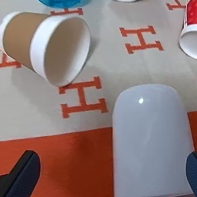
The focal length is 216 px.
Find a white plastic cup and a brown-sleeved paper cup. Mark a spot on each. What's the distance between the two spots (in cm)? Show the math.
White plastic cup: at (152, 143), depth ≈ 14.6 cm
Brown-sleeved paper cup: at (45, 49), depth ≈ 16.6 cm
Gap in the image plane ≈ 10.8 cm
Depth gap = 16.6 - 14.6 = 2.0 cm
Straight-line distance = √(gap in the image plane² + depth gap²) = √(10.8² + 2.0²) = 11.0 cm
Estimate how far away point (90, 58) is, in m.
0.243
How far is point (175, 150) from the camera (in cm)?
14.4
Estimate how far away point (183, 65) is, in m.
0.247
